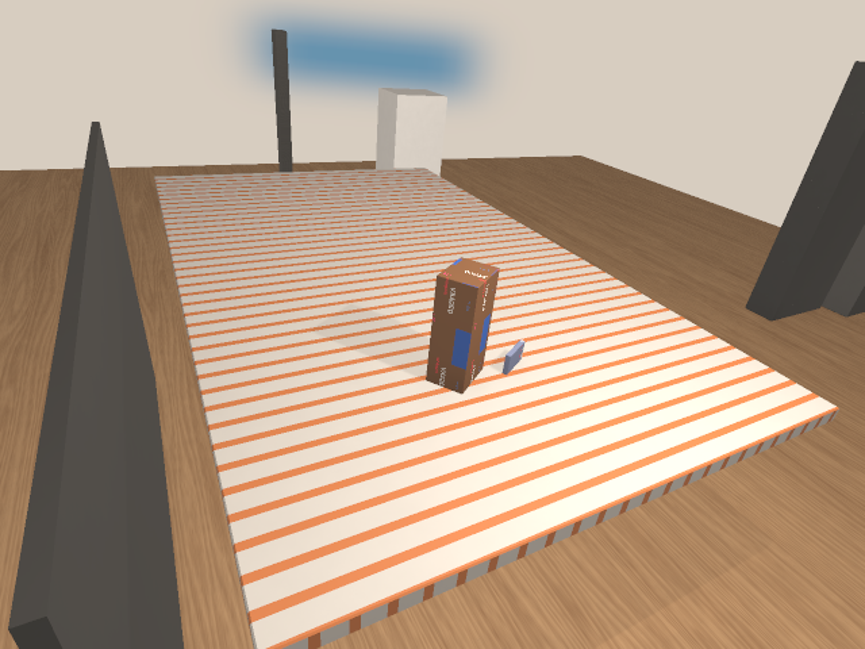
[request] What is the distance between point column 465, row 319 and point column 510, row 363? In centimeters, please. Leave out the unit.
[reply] 16
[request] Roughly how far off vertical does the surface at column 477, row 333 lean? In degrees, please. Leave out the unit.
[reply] 1
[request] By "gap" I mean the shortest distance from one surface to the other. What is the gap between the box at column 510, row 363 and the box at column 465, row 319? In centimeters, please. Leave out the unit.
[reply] 3
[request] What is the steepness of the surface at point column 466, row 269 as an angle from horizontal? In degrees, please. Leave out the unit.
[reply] 0
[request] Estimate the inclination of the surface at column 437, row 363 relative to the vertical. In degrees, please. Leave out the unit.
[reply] 0
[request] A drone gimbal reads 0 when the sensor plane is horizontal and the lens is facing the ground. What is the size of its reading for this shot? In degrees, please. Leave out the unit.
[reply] 60
